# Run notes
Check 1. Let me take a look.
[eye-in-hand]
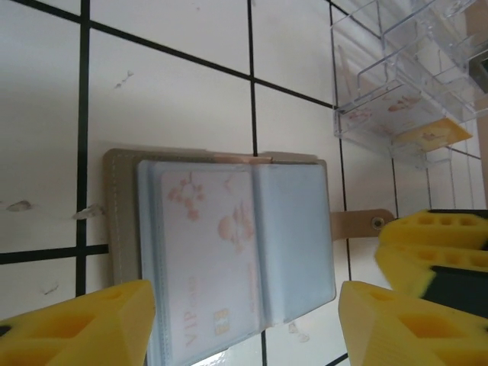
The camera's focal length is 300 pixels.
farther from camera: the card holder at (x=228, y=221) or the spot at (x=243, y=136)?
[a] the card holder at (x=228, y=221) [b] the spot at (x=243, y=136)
[b] the spot at (x=243, y=136)
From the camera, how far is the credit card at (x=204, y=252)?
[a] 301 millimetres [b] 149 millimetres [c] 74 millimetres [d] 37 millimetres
[b] 149 millimetres
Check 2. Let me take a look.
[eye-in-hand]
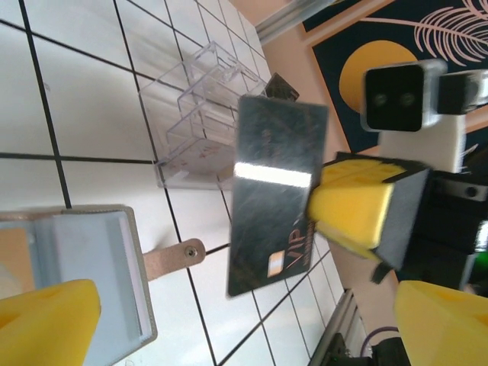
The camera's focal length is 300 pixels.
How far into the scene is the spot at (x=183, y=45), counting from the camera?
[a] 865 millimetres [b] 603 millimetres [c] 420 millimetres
[c] 420 millimetres
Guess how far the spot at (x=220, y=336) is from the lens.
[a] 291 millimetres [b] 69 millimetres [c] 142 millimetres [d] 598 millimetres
[a] 291 millimetres
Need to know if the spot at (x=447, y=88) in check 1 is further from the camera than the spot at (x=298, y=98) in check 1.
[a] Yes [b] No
[a] Yes
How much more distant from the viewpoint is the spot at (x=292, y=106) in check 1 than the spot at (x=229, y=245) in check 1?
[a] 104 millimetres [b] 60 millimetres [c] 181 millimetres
[b] 60 millimetres
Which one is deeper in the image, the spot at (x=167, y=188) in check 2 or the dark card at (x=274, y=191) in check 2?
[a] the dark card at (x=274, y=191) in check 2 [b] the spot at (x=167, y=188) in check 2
[b] the spot at (x=167, y=188) in check 2
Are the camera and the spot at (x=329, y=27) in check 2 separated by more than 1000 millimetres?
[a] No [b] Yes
[a] No
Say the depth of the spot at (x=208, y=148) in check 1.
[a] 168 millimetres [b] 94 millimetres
[a] 168 millimetres
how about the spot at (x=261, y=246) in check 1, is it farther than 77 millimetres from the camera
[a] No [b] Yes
[b] Yes
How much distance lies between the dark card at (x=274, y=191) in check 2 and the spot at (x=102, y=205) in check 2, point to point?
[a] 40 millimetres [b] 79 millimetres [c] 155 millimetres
[c] 155 millimetres
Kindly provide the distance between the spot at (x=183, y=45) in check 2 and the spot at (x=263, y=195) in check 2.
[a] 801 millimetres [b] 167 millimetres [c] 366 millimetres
[c] 366 millimetres
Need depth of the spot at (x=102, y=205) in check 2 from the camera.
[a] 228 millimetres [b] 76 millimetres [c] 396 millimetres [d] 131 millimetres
[a] 228 millimetres
